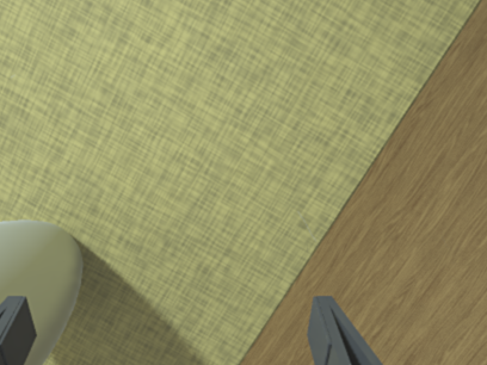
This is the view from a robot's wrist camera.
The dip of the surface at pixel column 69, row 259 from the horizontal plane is 77°.
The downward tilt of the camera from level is 78°.
